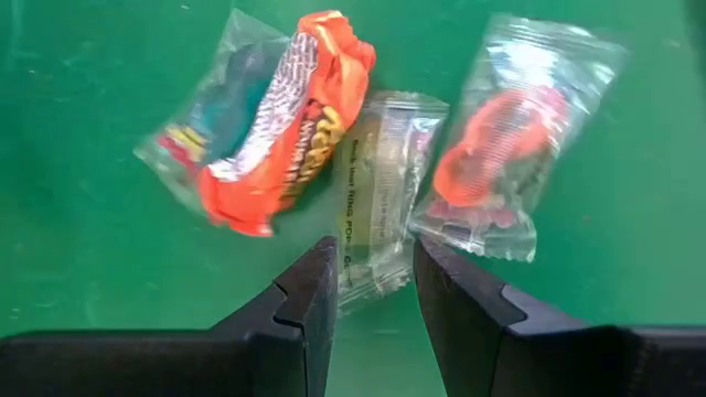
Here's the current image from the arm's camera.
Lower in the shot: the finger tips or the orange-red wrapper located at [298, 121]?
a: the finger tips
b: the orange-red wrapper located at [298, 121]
a

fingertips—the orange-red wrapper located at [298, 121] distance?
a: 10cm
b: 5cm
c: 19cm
b

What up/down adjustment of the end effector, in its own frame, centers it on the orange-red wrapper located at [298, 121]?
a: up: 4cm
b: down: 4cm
a

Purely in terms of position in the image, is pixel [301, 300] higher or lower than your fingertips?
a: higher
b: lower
b

